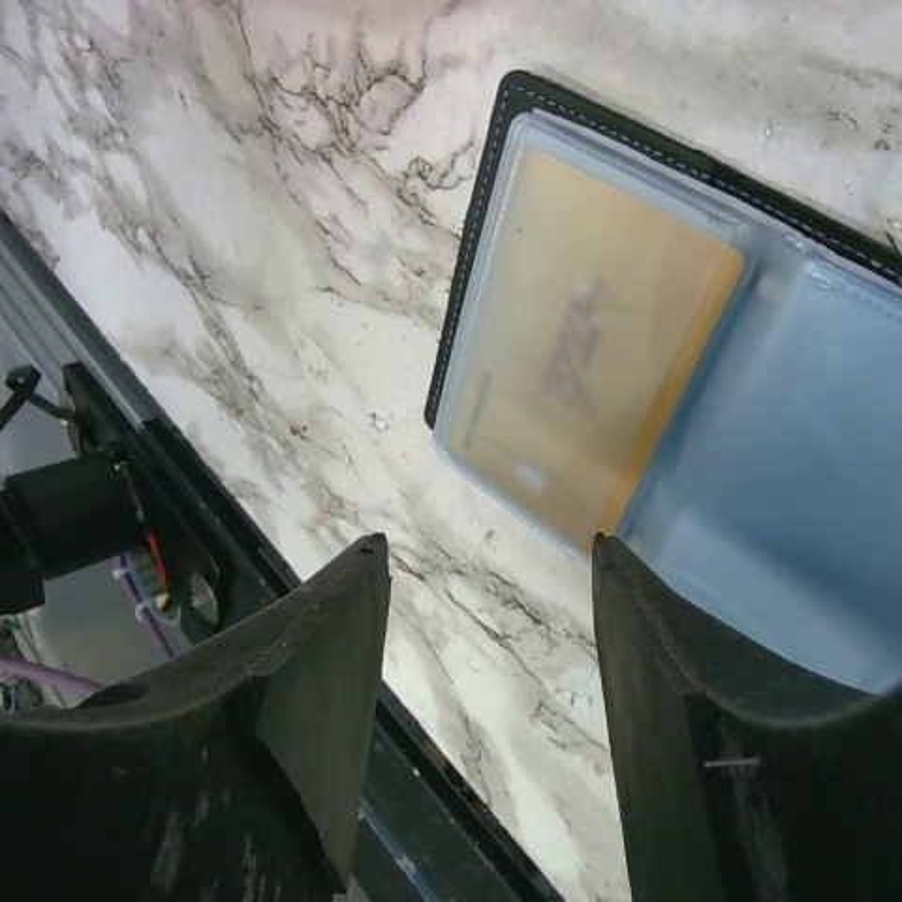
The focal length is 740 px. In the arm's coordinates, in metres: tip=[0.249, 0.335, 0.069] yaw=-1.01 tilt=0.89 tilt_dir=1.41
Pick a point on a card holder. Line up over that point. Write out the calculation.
Card holder: at (839, 446)
Where the gripper would land: (612, 493)
Gap right in the picture ≈ 0.051 m
Gap up in the picture ≈ 0.021 m
Picture right, in the arm's axes = (cos(yaw), sin(yaw)) = (cos(-1.01), sin(-1.01)) = (0.532, -0.847)
Picture up, in the arm's axes = (-sin(yaw), cos(yaw)) = (0.847, 0.532)
Move = gap right × picture right + gap up × picture up = 0.051 × (0.532, -0.847) + 0.021 × (0.847, 0.532) = (0.045, -0.032) m
Goal = tip + move = (0.249, 0.335) + (0.045, -0.032) = (0.294, 0.303) m
Length of the move = √(0.045² + (-0.032)²) = 0.055 m
Lined up already (within 0.02 m)? 0.055 ≥ 0.02, so no
